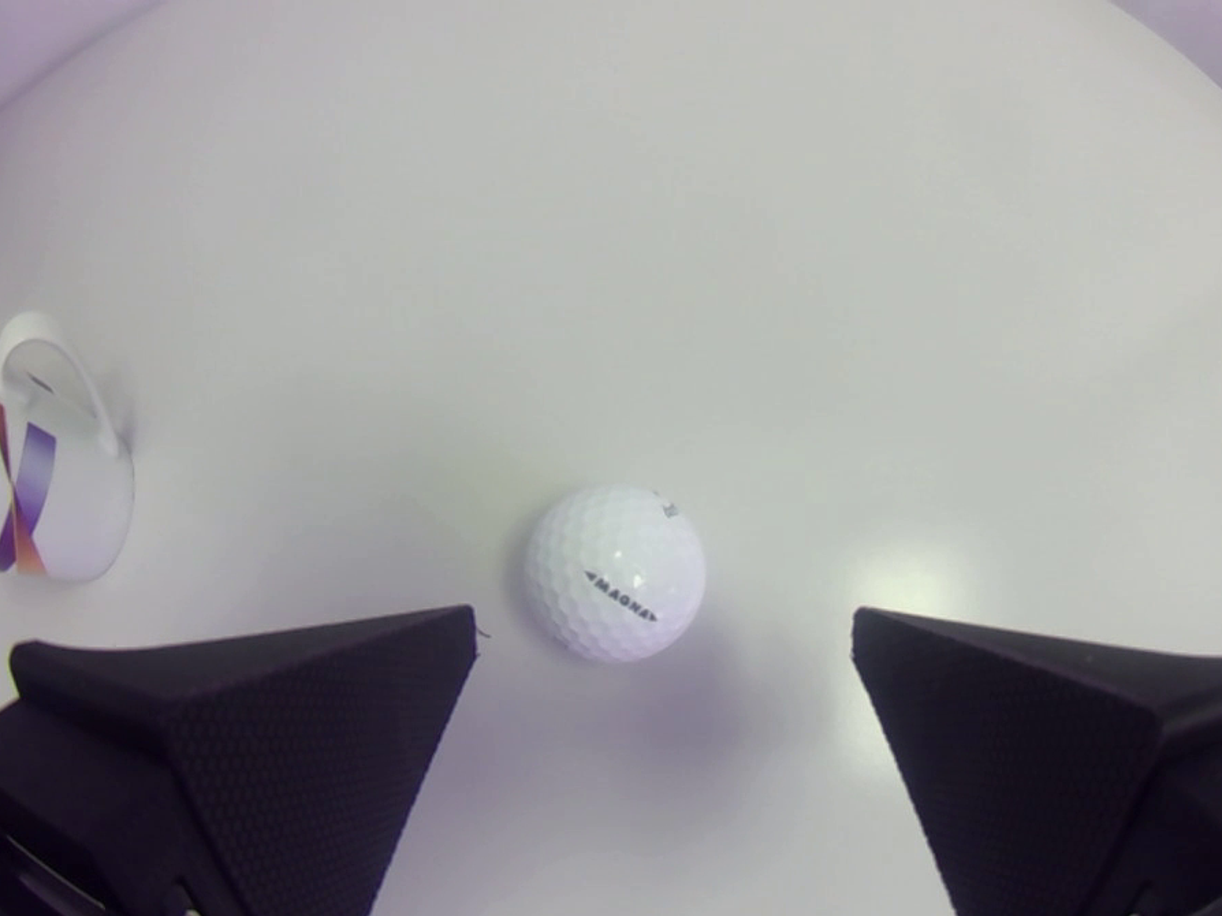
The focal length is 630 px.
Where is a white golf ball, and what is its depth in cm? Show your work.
Position in the image: (614, 551)
Edges: (526, 573), (704, 573)
Size in the image = 704 - 526 = 178 px
Real size: about 4.1 cm
Distance from the camera = focal length * real size / size in the image = 630 * 4.1 / 178 = 14.5 cm
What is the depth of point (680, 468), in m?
0.179
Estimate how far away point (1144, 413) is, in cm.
18.2
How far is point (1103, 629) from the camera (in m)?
0.163
